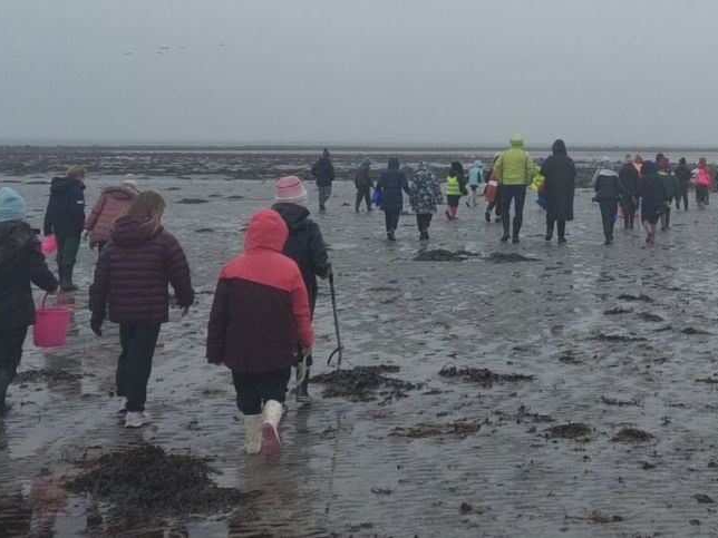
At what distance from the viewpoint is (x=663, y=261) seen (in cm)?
1631

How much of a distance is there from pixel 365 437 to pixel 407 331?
12.9 feet

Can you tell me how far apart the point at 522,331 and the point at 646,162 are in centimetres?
1052

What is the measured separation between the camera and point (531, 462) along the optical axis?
20.1ft

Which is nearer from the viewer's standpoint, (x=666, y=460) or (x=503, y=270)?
(x=666, y=460)

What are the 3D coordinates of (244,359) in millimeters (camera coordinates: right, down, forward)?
(-724, 573, 6377)

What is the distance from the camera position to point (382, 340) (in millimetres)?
10241

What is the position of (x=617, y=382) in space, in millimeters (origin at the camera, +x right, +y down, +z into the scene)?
(2137, 942, 8188)

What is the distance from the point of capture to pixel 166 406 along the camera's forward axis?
783cm

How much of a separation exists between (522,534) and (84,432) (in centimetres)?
345

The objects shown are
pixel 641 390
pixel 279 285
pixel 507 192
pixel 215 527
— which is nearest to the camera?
pixel 215 527

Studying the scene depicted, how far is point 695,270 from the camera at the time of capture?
15156mm

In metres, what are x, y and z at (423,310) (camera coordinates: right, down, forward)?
(0.77, 0.50, 11.99)

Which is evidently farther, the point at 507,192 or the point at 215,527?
the point at 507,192

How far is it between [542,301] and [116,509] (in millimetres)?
7839

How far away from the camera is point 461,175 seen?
25.4 m

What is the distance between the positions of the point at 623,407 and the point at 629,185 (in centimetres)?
1398

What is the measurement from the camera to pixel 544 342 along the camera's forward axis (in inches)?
392

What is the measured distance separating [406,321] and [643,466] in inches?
214

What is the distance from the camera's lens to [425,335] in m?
10.4

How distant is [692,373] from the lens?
8.42 m

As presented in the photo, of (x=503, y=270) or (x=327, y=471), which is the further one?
(x=503, y=270)

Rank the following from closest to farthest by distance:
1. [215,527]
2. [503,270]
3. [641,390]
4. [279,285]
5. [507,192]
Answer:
1. [215,527]
2. [279,285]
3. [641,390]
4. [503,270]
5. [507,192]
